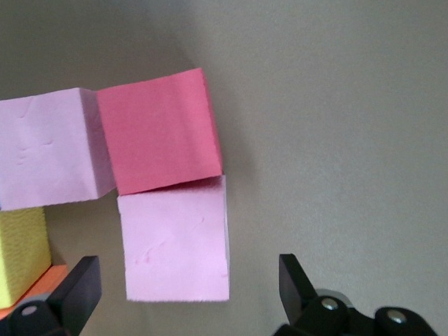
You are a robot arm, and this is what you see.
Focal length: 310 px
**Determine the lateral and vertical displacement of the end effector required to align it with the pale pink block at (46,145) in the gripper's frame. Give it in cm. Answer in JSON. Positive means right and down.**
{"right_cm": -7.7, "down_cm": -6.1}

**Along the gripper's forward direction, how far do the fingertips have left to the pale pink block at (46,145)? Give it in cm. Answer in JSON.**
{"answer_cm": 0.6}

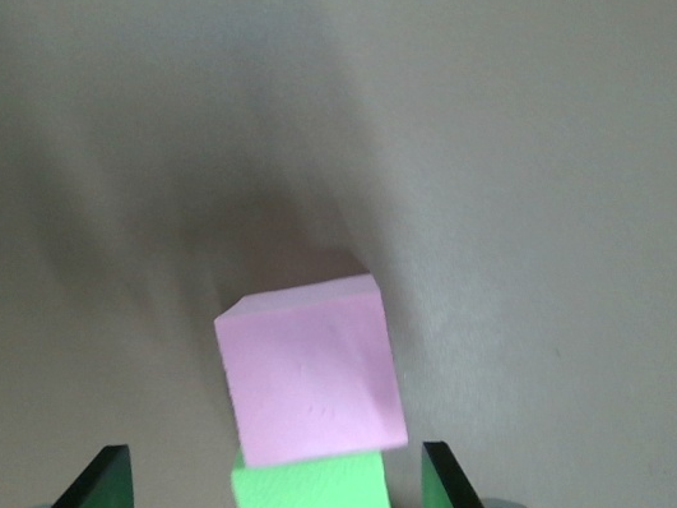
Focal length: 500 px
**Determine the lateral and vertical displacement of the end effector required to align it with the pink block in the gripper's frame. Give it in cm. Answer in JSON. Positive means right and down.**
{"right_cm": 0.9, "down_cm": -2.9}

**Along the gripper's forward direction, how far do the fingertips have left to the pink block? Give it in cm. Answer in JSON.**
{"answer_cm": 1.6}

